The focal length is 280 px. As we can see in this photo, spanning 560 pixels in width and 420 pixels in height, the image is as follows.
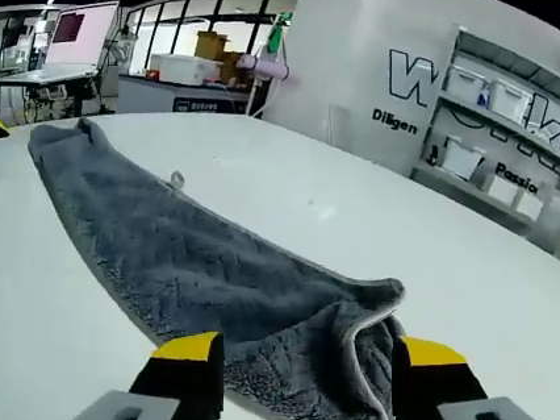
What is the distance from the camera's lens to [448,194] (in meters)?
2.101

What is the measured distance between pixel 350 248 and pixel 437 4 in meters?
2.829

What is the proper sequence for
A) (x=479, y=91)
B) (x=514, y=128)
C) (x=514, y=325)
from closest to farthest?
(x=514, y=325)
(x=514, y=128)
(x=479, y=91)

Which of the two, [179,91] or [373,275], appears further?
[179,91]

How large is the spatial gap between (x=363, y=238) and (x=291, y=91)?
2.604 metres

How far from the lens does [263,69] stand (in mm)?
2184

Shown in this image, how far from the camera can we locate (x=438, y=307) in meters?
0.282

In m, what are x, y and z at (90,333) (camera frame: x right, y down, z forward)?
(-0.143, 0.091, 0.156)

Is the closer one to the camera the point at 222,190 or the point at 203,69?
the point at 222,190

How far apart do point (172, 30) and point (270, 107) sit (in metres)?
3.579

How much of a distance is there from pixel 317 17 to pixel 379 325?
2949mm

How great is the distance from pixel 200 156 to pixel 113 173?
0.716 ft

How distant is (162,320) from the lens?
0.179m

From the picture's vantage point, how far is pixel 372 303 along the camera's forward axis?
0.764ft

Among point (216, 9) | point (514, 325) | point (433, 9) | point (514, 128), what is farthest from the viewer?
point (216, 9)

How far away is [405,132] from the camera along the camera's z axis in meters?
2.349

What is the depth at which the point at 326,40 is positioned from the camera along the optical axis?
7.765 ft

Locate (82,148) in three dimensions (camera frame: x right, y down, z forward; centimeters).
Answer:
(-35.1, -10.4, 38.9)

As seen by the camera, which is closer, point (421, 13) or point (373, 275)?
point (373, 275)

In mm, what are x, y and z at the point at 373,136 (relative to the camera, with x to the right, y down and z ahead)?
(905, -719, 2525)

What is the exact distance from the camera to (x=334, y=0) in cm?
217.5

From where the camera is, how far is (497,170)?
1948mm

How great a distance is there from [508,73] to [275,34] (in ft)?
7.204
